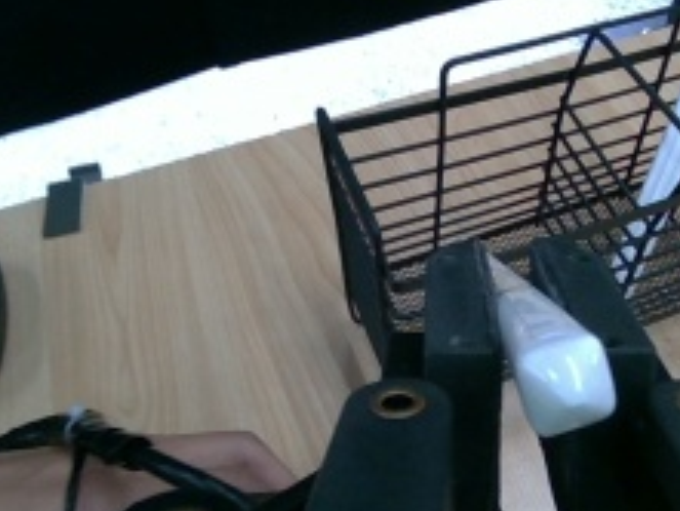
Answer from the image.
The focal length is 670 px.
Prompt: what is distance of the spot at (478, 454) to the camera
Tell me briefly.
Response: 0.081 metres, roughly.

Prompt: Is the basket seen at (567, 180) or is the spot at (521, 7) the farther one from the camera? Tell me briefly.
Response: The spot at (521, 7) lies farther out.

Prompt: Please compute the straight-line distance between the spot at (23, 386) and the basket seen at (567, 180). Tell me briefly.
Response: roughly 0.314 metres

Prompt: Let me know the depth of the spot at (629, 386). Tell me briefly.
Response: Estimated at 0.074 metres.

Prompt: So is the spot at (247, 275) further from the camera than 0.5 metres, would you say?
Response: no

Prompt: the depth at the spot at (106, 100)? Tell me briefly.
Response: It's roughly 1.237 metres from the lens.

